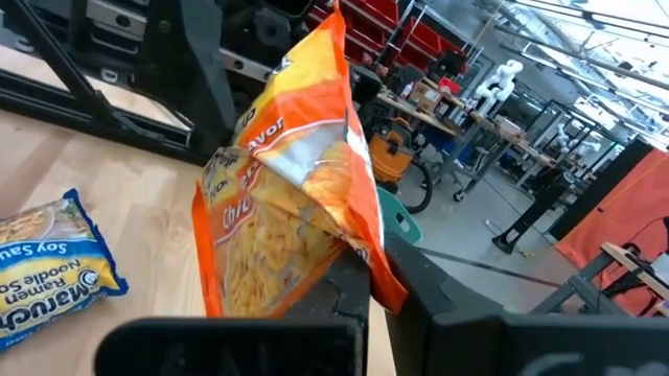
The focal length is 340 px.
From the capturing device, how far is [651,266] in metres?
1.999

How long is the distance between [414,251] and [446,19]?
543.6 centimetres

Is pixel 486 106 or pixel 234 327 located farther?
pixel 486 106

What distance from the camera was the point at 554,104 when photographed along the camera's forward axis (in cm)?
481.2

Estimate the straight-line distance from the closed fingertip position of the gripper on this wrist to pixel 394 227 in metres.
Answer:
0.543

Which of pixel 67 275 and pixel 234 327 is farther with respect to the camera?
pixel 67 275

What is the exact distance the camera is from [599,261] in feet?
7.025

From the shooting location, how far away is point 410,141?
3.238m

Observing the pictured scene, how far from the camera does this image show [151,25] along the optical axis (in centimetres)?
16.2

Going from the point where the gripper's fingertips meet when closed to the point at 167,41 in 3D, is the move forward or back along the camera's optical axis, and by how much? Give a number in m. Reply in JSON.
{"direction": "forward", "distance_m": 0.057}

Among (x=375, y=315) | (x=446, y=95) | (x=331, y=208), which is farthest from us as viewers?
(x=446, y=95)

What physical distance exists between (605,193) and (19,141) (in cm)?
469.7

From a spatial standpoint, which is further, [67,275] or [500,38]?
[500,38]

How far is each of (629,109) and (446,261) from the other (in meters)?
4.052

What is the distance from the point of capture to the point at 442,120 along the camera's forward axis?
3.589 meters

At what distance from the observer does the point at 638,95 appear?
14.722 feet

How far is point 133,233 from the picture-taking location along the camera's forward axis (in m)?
0.389

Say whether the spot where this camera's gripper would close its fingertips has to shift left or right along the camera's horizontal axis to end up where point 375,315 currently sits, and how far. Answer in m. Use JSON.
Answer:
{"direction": "right", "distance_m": 0.046}

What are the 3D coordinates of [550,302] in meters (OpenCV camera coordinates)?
(1.593, 0.840, 2.488)

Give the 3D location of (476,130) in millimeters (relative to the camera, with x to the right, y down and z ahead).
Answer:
(1398, -592, 3362)

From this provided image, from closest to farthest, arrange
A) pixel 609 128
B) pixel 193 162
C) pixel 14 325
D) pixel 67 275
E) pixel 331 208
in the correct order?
pixel 331 208
pixel 14 325
pixel 67 275
pixel 193 162
pixel 609 128

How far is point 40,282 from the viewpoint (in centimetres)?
26.1

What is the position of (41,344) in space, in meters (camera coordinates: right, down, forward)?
(-0.232, 0.122, 0.263)

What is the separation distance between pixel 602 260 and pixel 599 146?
3.281 meters

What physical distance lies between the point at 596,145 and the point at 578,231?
153.4 cm

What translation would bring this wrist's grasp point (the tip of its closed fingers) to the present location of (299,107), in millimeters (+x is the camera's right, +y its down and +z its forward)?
(-23, -46, 5)

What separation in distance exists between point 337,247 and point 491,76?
3579mm
